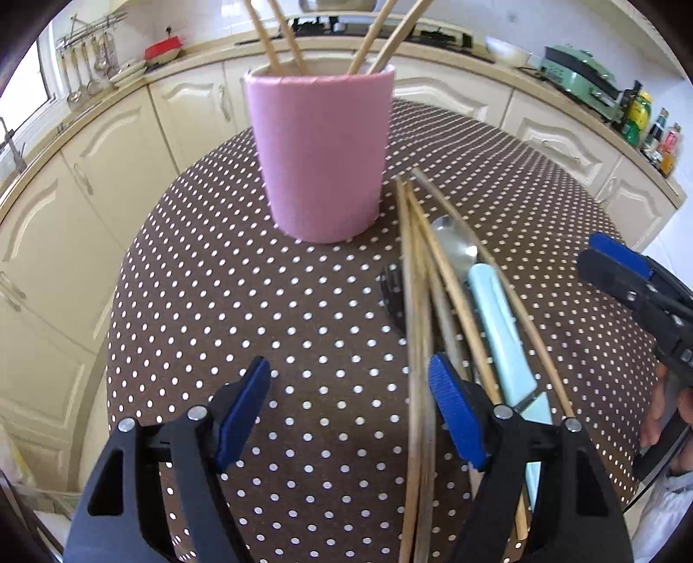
Point <256, 83> lies at roughly 9.0 cm from the camera.
Point <494, 360> lies at roughly 13.7 cm from the camera.
Point <365, 180> lies at roughly 15.0 cm from the camera.
Point <193, 334> lies at roughly 14.1 cm from the camera.
Point <158, 274> lies at roughly 16.3 cm from the camera.
Point <130, 301> lies at roughly 15.0 cm from the camera.
In this image, the depth of point <503, 216> is roughly 20.8 cm.
The distance from point <256, 83> to point <494, 360> is 19.3 cm.
